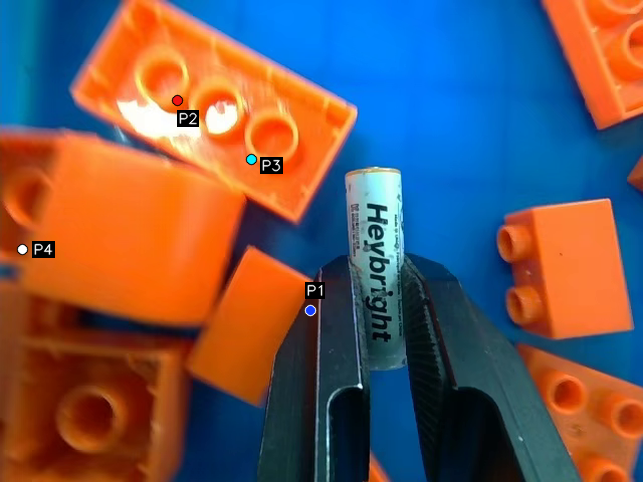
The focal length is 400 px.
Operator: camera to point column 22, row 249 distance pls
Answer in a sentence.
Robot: Relative to the camera, point column 22, row 249 sits at a depth of 0.084 m.
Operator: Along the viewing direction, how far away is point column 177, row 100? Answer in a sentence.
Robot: Point column 177, row 100 is at a depth of 0.092 m.
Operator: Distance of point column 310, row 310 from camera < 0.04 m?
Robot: No.
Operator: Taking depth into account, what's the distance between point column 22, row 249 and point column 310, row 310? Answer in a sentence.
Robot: Between point column 22, row 249 and point column 310, row 310, the distance is 0.064 m.
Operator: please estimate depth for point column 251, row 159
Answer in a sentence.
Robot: Along the camera's viewing axis, point column 251, row 159 is 0.093 m out.
